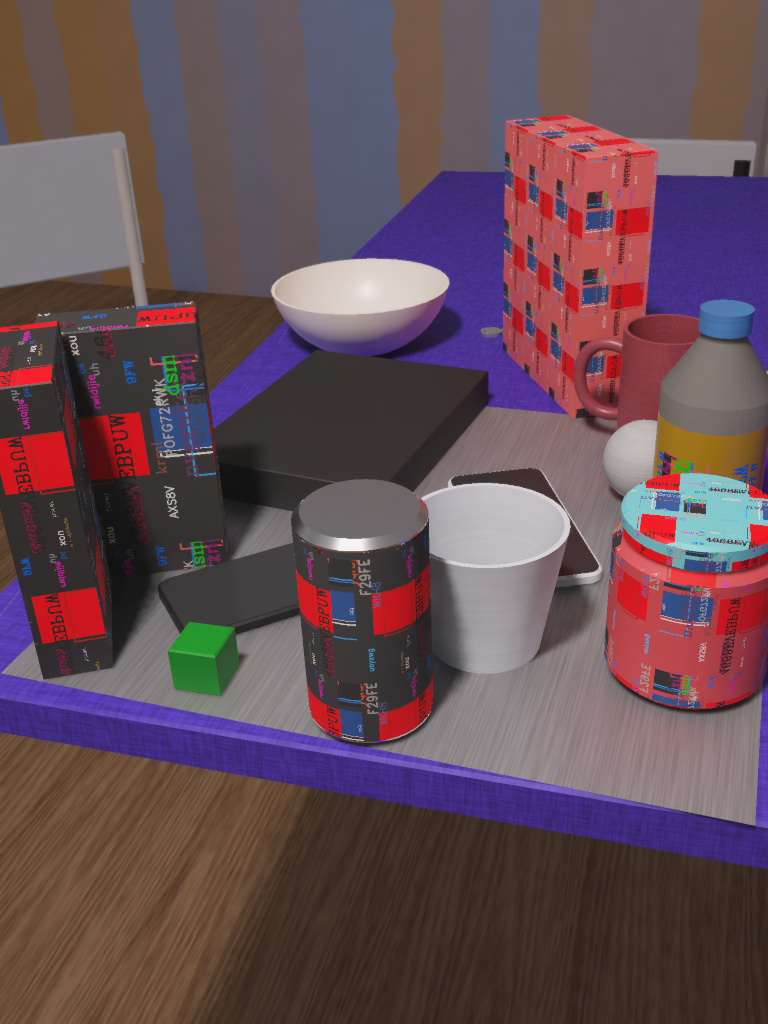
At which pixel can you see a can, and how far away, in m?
[365,608], 0.499 m

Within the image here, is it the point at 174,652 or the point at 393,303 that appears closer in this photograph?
the point at 174,652

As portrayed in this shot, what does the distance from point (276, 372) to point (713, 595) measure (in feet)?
1.85

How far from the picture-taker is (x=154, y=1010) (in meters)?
1.39

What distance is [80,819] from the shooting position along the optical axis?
1696mm

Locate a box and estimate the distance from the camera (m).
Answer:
(574, 250), 0.815 m

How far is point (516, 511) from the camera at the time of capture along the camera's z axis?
0.61 meters

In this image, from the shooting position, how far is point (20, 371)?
53.5cm

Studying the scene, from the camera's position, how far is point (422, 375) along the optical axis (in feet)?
2.91

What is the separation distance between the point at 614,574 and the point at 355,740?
0.16m

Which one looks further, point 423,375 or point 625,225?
point 423,375

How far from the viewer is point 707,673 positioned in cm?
53.8

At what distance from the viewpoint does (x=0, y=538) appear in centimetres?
248.0

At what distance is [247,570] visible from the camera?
67.8 centimetres

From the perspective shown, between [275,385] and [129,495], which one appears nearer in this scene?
[129,495]

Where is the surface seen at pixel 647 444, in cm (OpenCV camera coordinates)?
(17.6, -4.5, 71.5)

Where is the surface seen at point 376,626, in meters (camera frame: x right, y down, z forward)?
(-0.004, 0.054, 0.505)

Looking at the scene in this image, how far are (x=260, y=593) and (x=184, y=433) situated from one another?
0.11m

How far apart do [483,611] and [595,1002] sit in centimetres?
102.6
